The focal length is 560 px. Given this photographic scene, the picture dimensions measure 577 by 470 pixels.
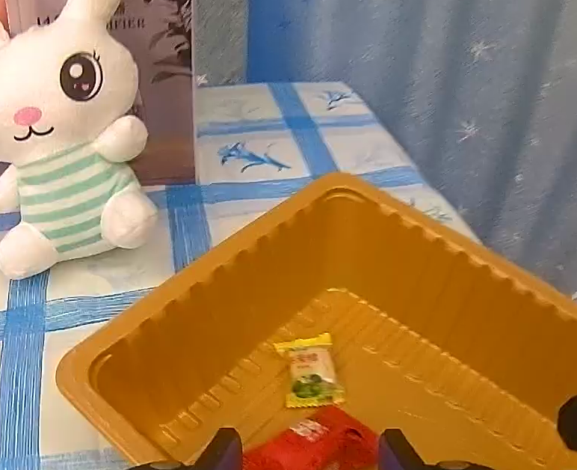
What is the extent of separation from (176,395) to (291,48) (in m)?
0.468

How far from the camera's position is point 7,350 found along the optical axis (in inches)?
12.20

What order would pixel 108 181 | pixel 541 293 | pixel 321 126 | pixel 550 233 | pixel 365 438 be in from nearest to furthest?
1. pixel 365 438
2. pixel 541 293
3. pixel 108 181
4. pixel 321 126
5. pixel 550 233

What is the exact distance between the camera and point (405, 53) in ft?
1.998

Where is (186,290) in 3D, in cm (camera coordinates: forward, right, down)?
(26.7, -4.9, 2.6)

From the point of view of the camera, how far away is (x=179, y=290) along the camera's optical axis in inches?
10.47

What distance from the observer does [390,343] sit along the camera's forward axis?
33.1 cm

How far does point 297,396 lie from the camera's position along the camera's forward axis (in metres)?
0.291

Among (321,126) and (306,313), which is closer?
(306,313)

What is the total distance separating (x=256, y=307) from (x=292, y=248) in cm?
4.0

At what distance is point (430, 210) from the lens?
0.445 meters

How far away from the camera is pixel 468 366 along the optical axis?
318 millimetres

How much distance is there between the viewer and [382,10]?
23.29 inches

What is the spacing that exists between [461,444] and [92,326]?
23.0 cm

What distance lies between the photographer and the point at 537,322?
0.285 m

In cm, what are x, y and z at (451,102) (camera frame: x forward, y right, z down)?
(64.4, 19.4, -16.4)

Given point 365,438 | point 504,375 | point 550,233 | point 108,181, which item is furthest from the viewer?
point 550,233

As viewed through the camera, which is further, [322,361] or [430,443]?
[322,361]

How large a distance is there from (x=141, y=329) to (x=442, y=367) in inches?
7.02

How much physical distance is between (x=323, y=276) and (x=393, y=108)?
361mm

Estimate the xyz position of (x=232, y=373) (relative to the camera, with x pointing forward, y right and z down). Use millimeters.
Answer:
(306, -32, 77)

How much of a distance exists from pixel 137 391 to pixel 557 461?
0.764 feet

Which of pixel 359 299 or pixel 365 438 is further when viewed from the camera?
pixel 359 299
